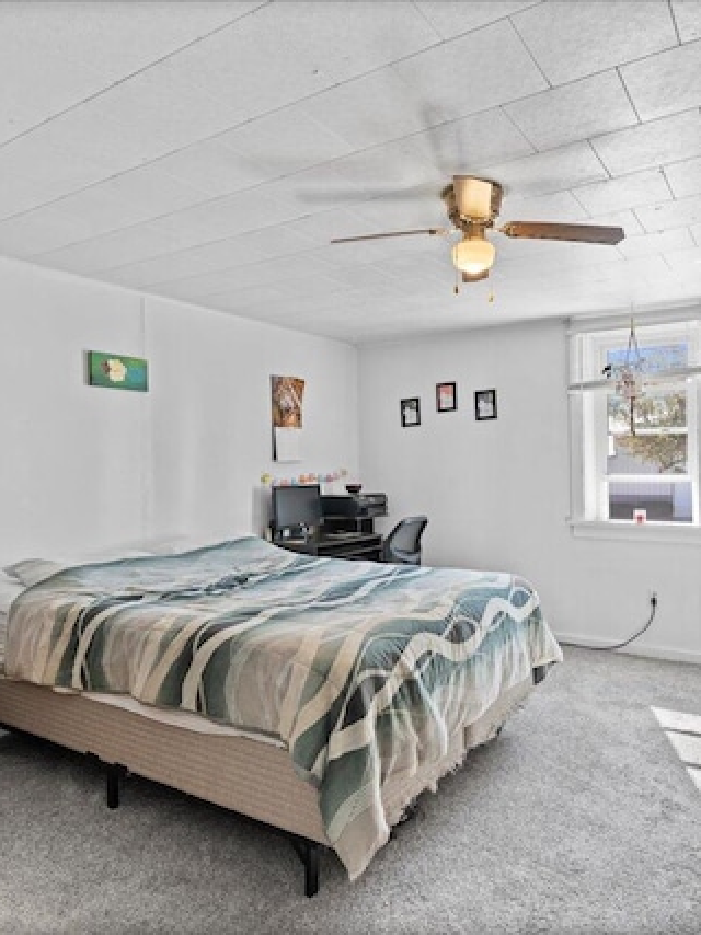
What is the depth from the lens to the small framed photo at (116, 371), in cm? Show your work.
Opposite edges: (85, 367), (148, 375)
Actual size parallel to the image plane ≈ 36.8 cm
Size in pixels = √((148 - 85)² + (375 - 367)²) = 64 px
Focal length ≈ 650 px
Distance from the camera = focal length × actual size / size in pixels = 650 × 36.8 / 64 = 373.7 cm
